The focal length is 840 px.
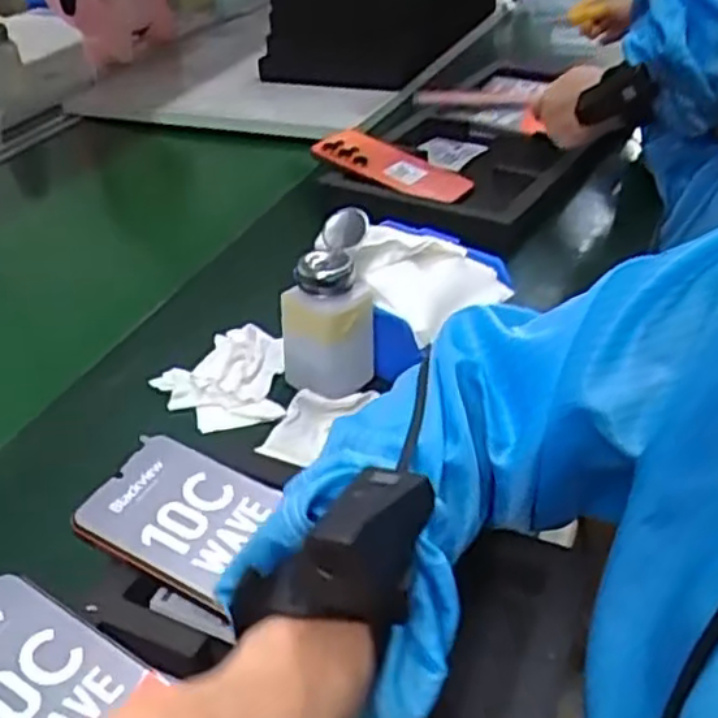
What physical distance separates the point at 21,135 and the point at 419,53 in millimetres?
772

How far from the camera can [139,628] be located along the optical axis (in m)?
0.379

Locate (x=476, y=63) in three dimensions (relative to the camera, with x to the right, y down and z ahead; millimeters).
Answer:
(196, -494, 1445)

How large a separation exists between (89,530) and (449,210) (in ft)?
1.673

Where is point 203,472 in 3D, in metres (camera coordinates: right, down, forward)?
(-0.083, 0.061, 0.442)

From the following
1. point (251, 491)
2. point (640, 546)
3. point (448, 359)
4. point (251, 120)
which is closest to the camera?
point (640, 546)

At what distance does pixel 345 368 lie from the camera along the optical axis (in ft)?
1.990

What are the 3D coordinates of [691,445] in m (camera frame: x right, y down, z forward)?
(0.125, 0.033, 0.316)

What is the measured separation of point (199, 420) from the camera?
0.595 metres

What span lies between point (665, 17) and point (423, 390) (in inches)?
18.46

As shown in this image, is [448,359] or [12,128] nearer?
[448,359]

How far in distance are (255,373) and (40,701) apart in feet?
1.068

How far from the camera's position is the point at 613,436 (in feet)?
1.124

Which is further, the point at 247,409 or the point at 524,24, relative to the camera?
the point at 524,24

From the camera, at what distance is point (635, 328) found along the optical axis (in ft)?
1.124

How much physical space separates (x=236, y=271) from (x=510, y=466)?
1.507ft

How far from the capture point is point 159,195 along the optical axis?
3.711 feet

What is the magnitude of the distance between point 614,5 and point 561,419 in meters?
0.889

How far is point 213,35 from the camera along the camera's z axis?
1369mm

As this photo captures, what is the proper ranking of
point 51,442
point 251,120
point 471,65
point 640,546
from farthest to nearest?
point 471,65 → point 251,120 → point 51,442 → point 640,546

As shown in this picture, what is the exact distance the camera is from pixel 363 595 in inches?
11.29

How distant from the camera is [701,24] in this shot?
686 millimetres

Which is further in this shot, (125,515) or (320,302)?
(320,302)
